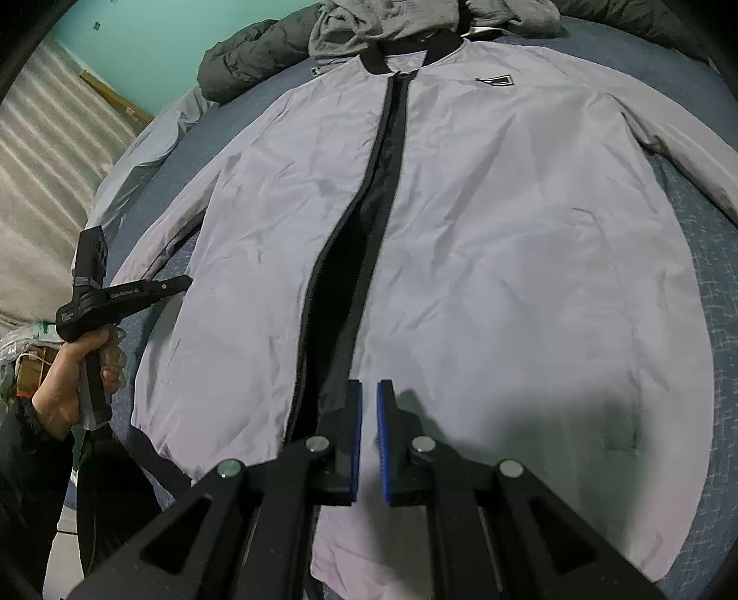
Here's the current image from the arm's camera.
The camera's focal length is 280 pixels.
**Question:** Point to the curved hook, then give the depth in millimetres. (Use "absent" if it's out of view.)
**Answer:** absent

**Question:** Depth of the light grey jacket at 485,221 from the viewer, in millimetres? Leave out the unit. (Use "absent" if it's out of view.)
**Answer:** 161

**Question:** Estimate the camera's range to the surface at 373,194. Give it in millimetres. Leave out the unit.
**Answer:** 211

